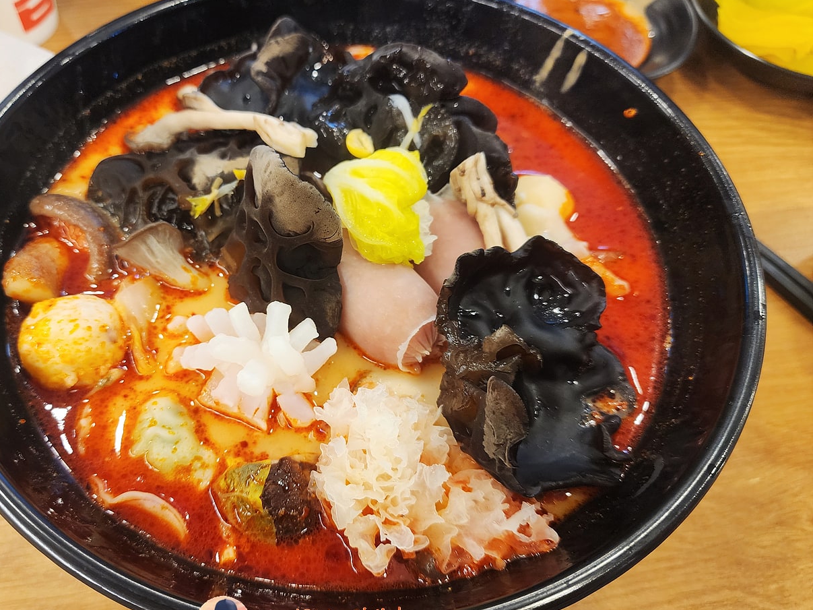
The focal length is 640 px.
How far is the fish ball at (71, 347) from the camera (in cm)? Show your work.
Edges: (17, 343), (125, 343)
True size ≈ 3.5 cm
Size in pixels = 125 - 17 = 108 px
Distance from the camera = focal length * true size / size in pixels = 640 * 3.5 / 108 = 20.7 cm
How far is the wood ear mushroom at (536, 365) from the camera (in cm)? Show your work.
Edges: (535, 236), (535, 496)
True size ≈ 8.3 cm
Size in pixels = 496 - 236 = 260 px
Distance from the camera = focal length * true size / size in pixels = 640 * 8.3 / 260 = 20.4 cm
